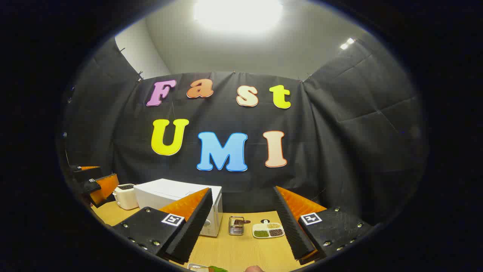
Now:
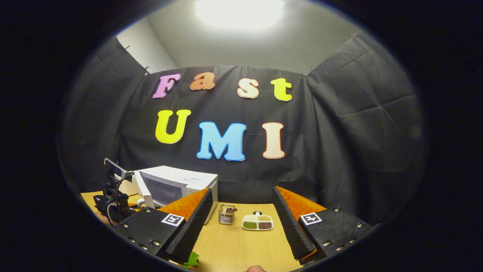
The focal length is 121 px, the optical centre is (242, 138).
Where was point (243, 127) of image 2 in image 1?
[244, 136]
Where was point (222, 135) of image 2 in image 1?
[222, 145]
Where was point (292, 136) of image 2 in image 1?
[293, 144]
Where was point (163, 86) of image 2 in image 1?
[158, 93]
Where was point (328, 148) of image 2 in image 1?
[329, 154]
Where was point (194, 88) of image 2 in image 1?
[192, 95]
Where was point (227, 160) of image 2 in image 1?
[229, 171]
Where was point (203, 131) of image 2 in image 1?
[203, 141]
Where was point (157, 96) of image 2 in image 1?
[152, 104]
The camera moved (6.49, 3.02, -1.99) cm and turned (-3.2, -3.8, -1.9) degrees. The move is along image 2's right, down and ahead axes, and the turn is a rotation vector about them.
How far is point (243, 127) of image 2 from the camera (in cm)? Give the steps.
Match in image 1: (244, 136)
Lens distortion: small
Corrected for the turn = (244, 136) rotated by (3.2, 3.8, 1.9) degrees = (252, 129)
Shift in x = 252 - 243 = 9 px, too small to triangulate
Depth ≈ 87.1 cm
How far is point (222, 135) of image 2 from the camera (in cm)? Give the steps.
Match in image 1: (222, 145)
Lens distortion: small
Corrected for the turn = (222, 145) rotated by (3.2, 3.8, 1.9) degrees = (230, 138)
Shift in x = 230 - 222 = 8 px, too small to triangulate
Depth ≈ 85.4 cm
